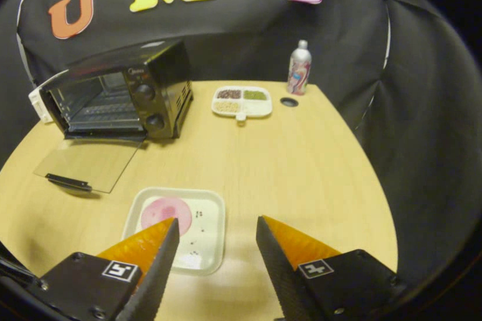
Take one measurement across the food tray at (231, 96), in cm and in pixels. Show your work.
Physical size: about 15.9 cm
Edge pixels: (211, 102), (272, 104)
Apparent size = sqrt((272 - 211)^2 + (104 - 102)^2) = 61 px
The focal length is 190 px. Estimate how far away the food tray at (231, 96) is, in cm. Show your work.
Distance = focal length * physical size / apparent size = 190 * 15.9 / 61 = 49.5 cm
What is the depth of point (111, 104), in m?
0.47
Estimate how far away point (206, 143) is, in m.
0.38
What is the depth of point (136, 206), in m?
0.27
